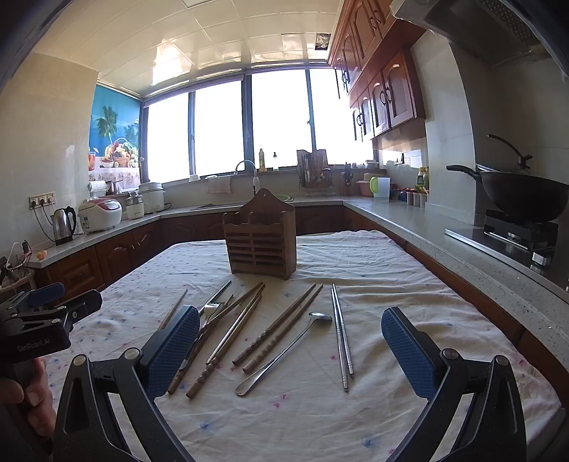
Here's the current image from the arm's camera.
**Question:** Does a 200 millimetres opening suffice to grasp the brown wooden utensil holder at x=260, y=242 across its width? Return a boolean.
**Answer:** True

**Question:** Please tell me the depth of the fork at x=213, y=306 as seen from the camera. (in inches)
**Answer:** It's 13.3 inches away.

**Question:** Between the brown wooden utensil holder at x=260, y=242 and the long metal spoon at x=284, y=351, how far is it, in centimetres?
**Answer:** Looks like 24.9 centimetres.

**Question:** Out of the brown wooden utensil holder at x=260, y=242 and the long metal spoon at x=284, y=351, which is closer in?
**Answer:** The long metal spoon is nearer the lens.

